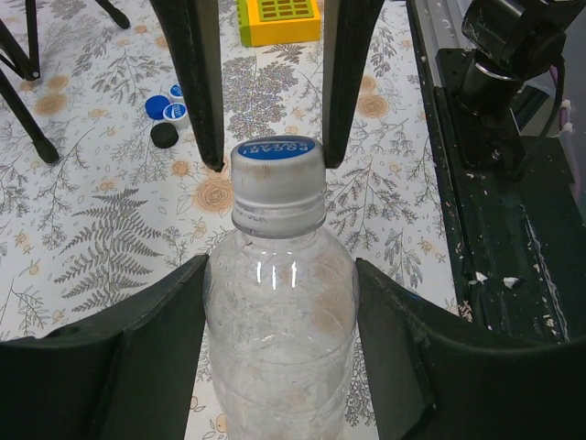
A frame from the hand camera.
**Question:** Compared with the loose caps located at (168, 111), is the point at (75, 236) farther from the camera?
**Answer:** no

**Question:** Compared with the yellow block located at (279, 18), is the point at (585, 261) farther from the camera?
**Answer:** no

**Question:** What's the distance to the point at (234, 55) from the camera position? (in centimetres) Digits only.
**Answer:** 49.0

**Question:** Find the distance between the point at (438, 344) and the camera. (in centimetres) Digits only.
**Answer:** 6.6

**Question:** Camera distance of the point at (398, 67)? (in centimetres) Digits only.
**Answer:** 47.4

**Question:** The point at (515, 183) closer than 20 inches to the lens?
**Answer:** yes

